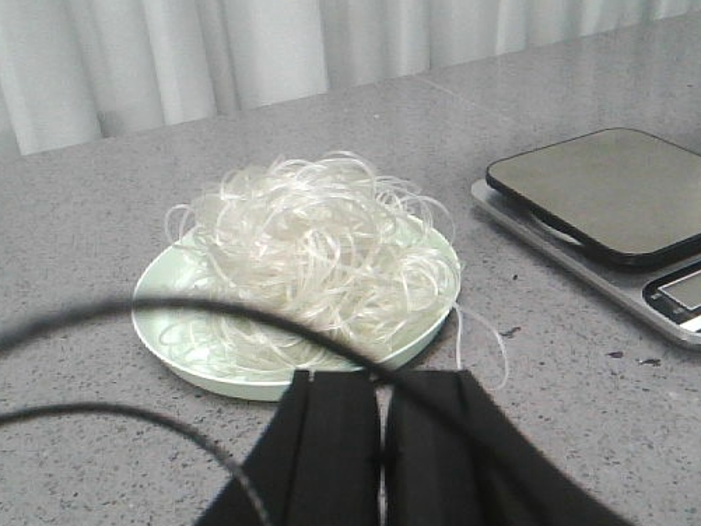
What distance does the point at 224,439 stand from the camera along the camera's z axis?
31.8 cm

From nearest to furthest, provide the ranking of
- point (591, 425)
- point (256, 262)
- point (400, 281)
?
point (591, 425)
point (256, 262)
point (400, 281)

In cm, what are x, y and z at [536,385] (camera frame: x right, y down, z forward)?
(9.0, 5.9, 33.0)

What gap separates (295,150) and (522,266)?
26.9 centimetres

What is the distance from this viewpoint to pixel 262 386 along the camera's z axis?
318 mm

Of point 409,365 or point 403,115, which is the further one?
point 403,115

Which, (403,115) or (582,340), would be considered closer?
(582,340)

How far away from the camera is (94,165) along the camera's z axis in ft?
2.00

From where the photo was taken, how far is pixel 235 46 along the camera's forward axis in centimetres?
70.8

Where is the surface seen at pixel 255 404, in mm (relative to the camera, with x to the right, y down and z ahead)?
(-46, 68, 334)

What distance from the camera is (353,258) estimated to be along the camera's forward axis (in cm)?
33.0

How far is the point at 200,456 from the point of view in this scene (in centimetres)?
31.1

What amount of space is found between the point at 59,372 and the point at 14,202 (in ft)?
0.79

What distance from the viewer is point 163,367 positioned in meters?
0.36

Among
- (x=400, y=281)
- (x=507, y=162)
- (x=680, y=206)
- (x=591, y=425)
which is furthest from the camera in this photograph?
(x=507, y=162)

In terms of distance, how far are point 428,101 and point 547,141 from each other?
0.16m

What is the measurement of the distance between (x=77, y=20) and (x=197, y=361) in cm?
42.6

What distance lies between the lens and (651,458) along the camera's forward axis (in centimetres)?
28.7

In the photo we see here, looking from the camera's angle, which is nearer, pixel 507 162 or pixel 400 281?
pixel 400 281

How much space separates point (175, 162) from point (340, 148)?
143mm

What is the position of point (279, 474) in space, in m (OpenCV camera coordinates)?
(-0.009, 0.026, 0.086)

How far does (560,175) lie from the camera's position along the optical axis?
0.44m

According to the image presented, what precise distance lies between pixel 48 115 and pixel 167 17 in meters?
0.14
